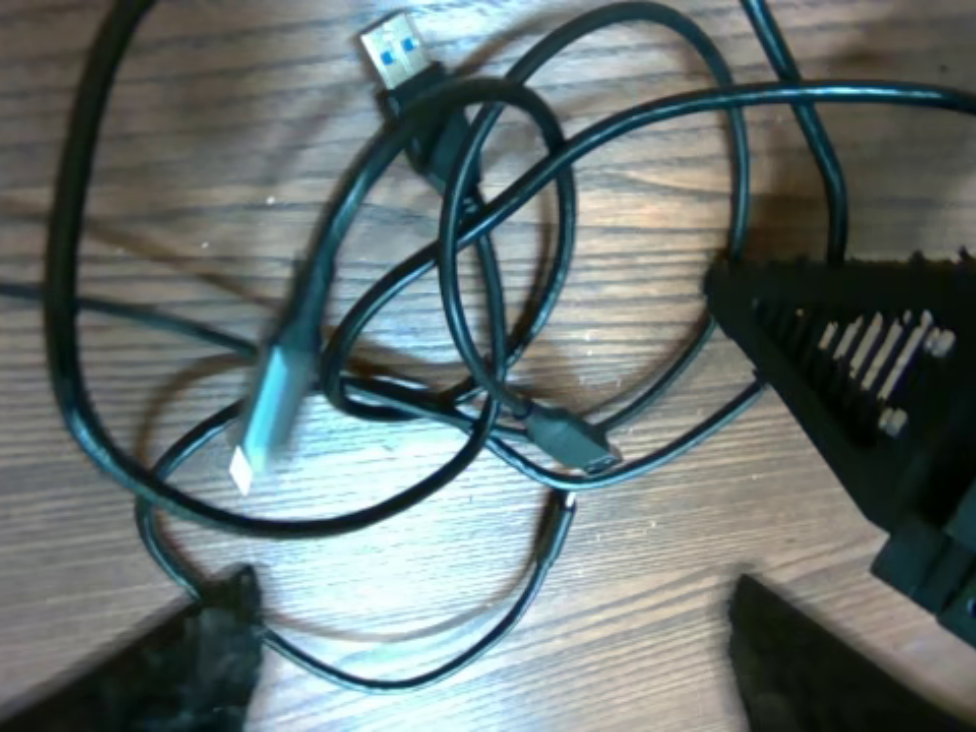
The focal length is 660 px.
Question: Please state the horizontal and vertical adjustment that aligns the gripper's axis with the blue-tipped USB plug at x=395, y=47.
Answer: Left by 2.3 cm, up by 7.2 cm

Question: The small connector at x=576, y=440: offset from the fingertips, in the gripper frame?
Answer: Right by 2.2 cm, down by 3.3 cm, forward by 9.5 cm

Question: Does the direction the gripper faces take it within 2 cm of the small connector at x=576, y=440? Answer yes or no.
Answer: No

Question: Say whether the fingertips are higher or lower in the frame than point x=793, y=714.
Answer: Higher

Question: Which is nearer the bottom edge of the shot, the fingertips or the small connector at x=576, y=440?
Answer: The fingertips

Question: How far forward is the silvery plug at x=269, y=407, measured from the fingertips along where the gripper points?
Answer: 7.3 cm

